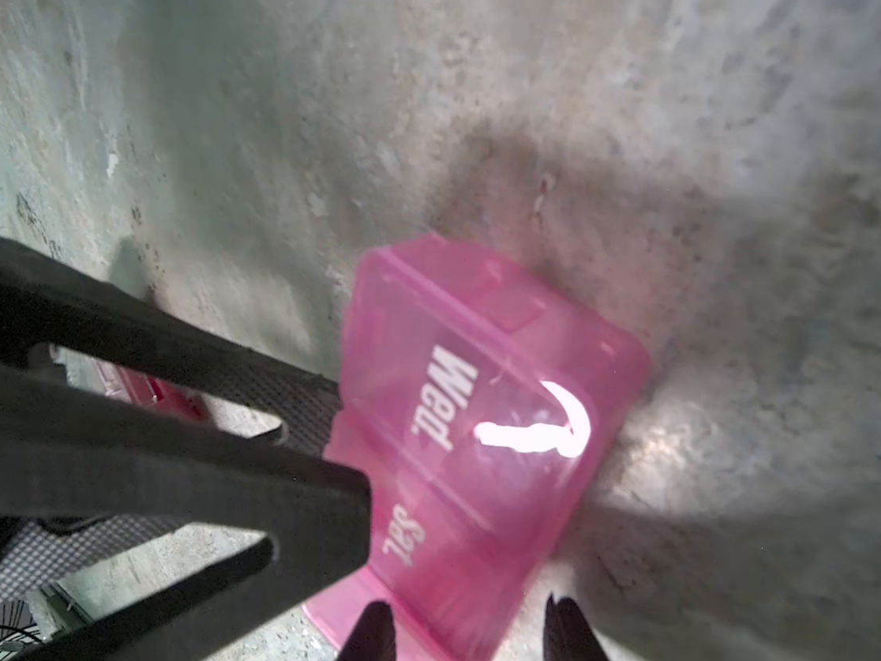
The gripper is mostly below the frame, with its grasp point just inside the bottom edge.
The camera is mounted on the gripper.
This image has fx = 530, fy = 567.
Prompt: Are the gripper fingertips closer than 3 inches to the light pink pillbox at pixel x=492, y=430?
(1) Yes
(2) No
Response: 1

